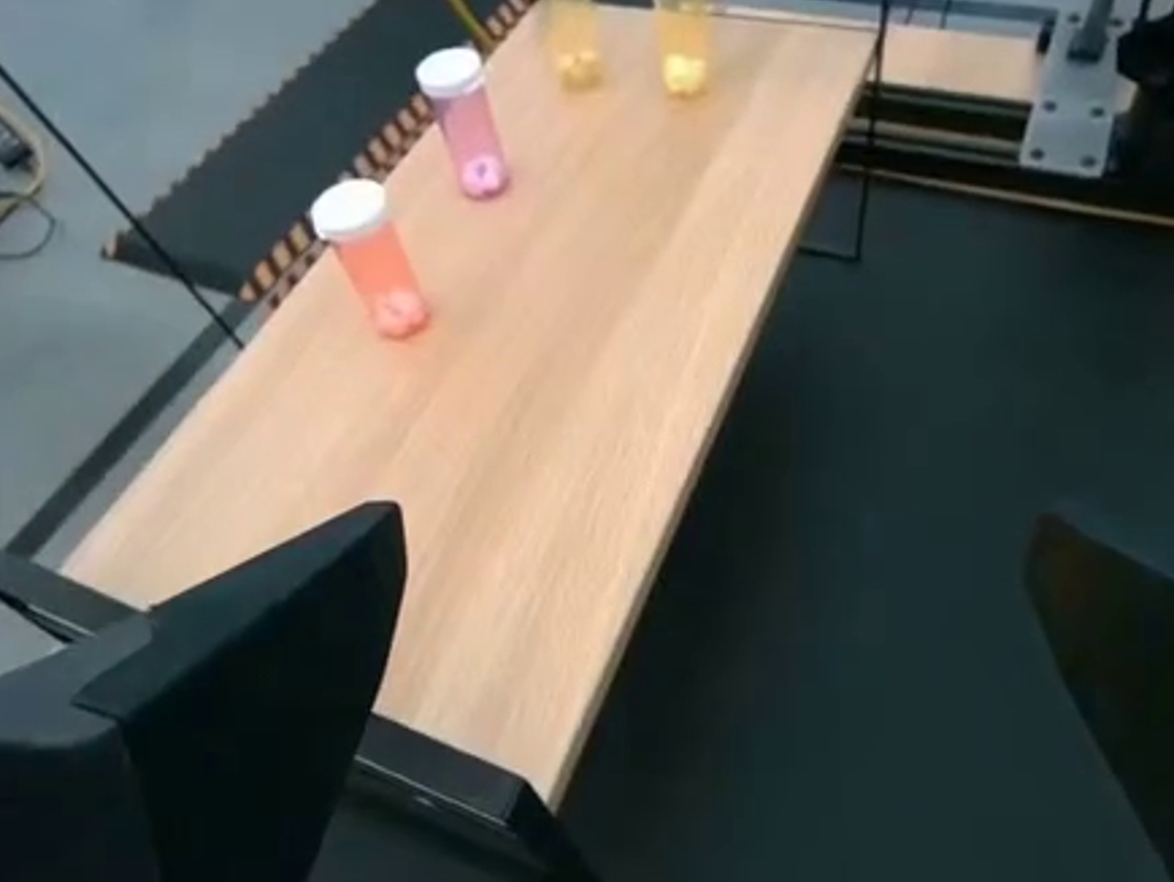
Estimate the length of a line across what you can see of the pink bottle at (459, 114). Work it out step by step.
Physical size ≈ 6.5 cm
Edge pixels: (443, 49), (480, 199)
Apparent size = √((480 − 443)² + (199 − 49)²) = 154 px
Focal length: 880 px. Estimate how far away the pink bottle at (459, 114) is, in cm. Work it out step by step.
Depth = focal length × physical size / apparent size = 880 × 6.5 / 154 = 37.1 cm
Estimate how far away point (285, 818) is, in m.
0.079
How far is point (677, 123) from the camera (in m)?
0.416
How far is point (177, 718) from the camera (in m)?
0.064
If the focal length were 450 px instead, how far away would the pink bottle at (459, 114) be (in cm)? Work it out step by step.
Depth = focal length × physical size / apparent size = 450 × 6.5 / 154 = 19.0 cm
